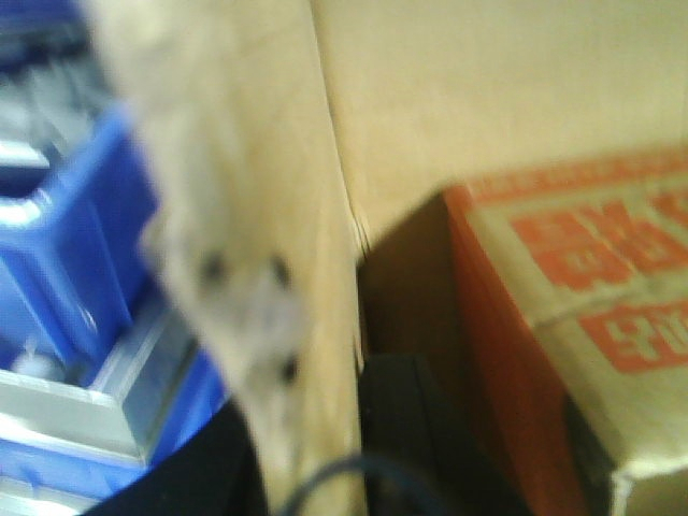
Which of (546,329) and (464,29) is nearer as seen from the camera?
(546,329)

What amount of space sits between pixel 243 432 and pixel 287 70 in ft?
0.239

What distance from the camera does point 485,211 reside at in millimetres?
219

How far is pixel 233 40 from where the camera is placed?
0.280 ft

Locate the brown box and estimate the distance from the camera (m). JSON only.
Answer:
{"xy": [484, 87], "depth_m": 0.220}

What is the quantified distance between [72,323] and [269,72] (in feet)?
1.127

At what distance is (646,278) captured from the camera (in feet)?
0.555

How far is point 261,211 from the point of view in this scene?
0.082 m

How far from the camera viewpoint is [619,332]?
148 mm

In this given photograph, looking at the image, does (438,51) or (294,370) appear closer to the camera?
(294,370)

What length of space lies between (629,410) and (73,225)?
315 mm

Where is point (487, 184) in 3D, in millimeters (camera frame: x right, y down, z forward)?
(68, -22, 234)

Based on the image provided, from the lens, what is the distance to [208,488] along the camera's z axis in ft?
0.211

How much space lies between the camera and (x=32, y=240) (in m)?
0.316

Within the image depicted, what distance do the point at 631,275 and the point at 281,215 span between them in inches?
5.39

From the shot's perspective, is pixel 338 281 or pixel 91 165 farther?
pixel 91 165

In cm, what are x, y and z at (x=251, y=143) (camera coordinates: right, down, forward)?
(-1.2, -1.4, 8.1)

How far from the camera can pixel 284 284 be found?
0.078 metres
